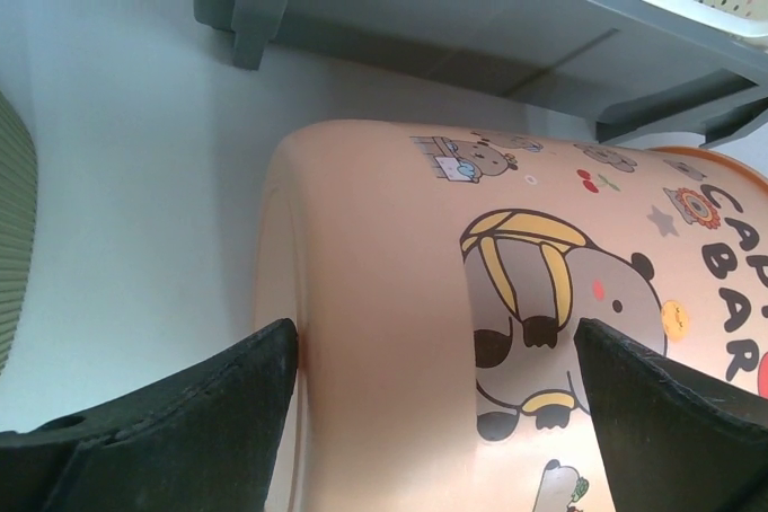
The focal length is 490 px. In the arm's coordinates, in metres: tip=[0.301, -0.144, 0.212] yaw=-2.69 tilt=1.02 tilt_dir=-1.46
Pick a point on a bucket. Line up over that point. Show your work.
Bucket: pixel (456, 237)
Going straight down, the gripper lands at: (438, 330)
Error right in the image ≈ 0.001 m
Error up in the image ≈ 0.027 m
Image right, in the arm's axes = (cos(yaw), sin(yaw)) = (cos(-2.69), sin(-2.69)) = (-0.900, -0.436)
Image up, in the arm's axes = (-sin(yaw), cos(yaw)) = (0.436, -0.900)
Move = error right × image right + error up × image up = 0.001 × (-0.900, -0.436) + 0.027 × (0.436, -0.900) = (0.011, -0.025) m
New position = tip + move = (0.301, -0.144) + (0.011, -0.025) = (0.312, -0.169) m
Distance to move = √(0.011² + (-0.025)²) = 0.027 m
Lined up already (within 0.02 m)? 0.027 ≥ 0.02, so no
